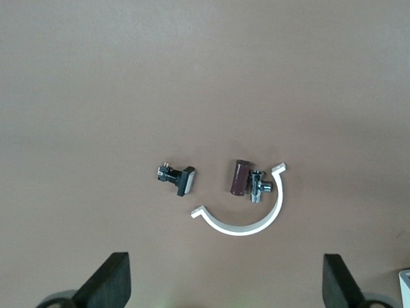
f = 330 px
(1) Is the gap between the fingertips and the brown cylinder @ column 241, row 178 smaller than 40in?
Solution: yes
